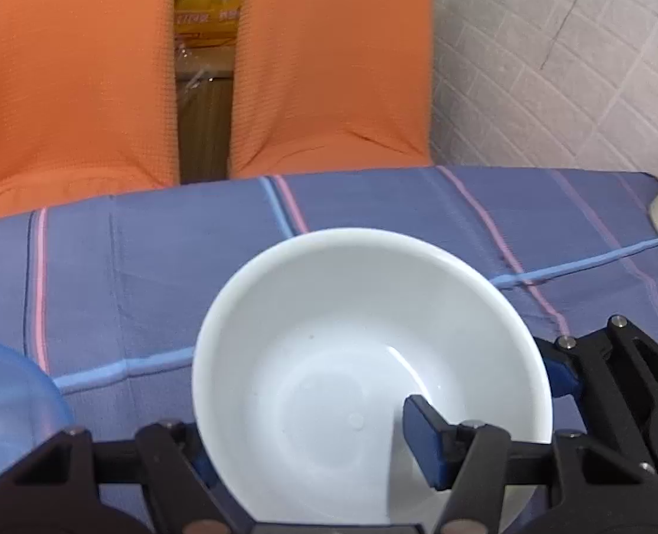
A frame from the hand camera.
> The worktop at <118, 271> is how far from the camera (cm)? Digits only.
21.5
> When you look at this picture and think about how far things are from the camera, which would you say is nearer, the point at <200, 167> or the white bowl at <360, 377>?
white bowl at <360, 377>
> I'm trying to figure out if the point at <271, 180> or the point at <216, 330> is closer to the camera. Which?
point at <216, 330>
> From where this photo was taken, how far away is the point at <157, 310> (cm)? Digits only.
20.7
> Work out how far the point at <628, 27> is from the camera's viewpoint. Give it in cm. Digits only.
49.7
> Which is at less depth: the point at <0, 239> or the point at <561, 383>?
point at <561, 383>
